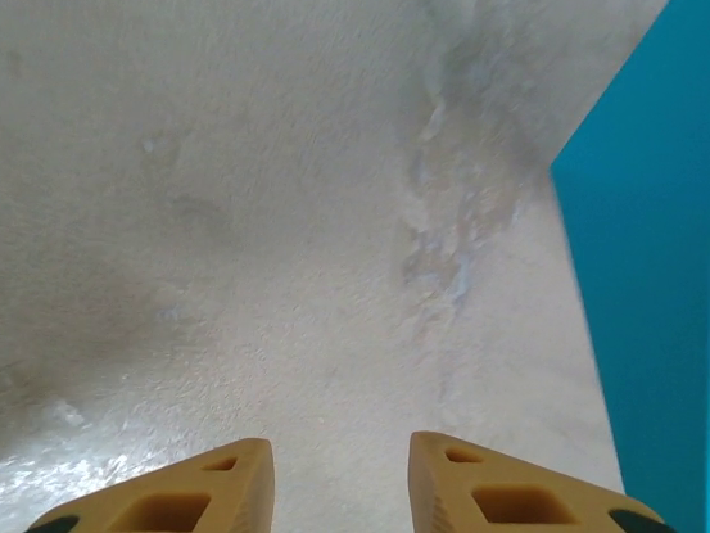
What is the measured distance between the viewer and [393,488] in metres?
0.188

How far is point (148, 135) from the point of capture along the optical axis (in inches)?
3.80

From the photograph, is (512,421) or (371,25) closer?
(371,25)

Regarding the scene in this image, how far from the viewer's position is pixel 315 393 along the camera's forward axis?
0.146m

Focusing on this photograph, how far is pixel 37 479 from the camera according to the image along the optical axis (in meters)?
0.094

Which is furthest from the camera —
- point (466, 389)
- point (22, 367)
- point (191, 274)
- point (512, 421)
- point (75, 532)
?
point (512, 421)

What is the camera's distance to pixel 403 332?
172mm

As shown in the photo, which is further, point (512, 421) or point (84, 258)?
point (512, 421)

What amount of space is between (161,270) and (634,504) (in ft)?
0.301

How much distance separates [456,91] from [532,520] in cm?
13.1

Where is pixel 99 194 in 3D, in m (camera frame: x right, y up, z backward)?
(-0.048, 0.014, -0.092)

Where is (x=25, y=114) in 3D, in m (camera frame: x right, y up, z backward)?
(-0.055, 0.025, -0.081)

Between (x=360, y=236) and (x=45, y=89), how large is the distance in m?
0.086

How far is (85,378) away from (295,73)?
3.22 inches

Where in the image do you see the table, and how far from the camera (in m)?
[249, 225], 0.118 m

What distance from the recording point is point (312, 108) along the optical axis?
0.124 metres

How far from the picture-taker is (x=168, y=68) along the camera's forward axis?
3.82 inches

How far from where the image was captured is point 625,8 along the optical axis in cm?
24.7
